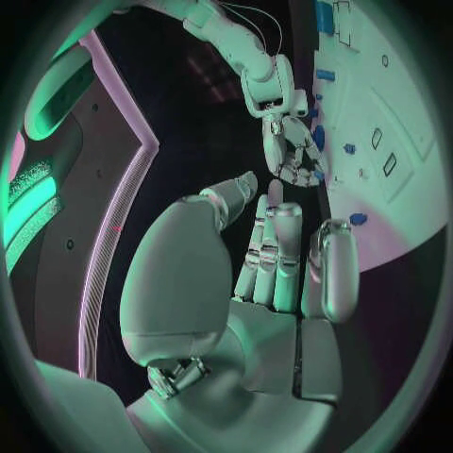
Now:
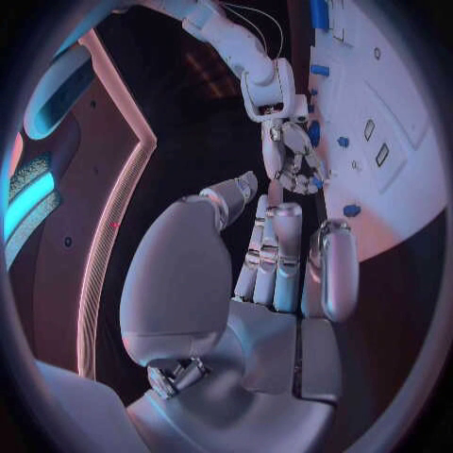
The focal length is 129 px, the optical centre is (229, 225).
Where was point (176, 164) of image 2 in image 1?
[179, 168]
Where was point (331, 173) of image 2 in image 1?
[337, 179]
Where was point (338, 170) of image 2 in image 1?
[344, 177]
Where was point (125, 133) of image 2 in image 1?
[127, 136]
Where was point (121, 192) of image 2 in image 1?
[123, 196]
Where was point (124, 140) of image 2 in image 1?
[126, 143]
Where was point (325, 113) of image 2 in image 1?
[330, 119]
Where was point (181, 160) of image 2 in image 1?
[184, 164]
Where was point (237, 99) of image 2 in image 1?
[238, 102]
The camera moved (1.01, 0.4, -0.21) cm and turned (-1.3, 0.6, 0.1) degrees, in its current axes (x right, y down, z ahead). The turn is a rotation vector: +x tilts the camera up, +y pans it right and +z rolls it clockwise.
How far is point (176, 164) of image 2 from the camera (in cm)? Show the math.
In image 1: (179, 168)
Lens distortion: too large to triangulate
Estimated depth ≈ 112.0 cm
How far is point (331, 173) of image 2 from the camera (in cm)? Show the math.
In image 1: (337, 179)
Lens distortion: too large to triangulate
Estimated depth ≈ 21.6 cm
